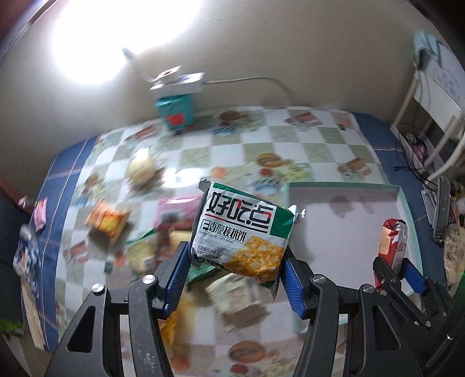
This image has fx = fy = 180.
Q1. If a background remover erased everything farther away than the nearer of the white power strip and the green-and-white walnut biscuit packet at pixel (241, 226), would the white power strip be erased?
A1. yes

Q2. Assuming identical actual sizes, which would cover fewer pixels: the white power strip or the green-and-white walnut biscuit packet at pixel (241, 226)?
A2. the white power strip

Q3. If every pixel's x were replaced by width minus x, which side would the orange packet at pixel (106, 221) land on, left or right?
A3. right

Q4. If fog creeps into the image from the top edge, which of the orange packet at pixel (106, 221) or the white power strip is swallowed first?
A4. the white power strip

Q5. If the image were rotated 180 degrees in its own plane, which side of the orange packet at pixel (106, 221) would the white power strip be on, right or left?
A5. left

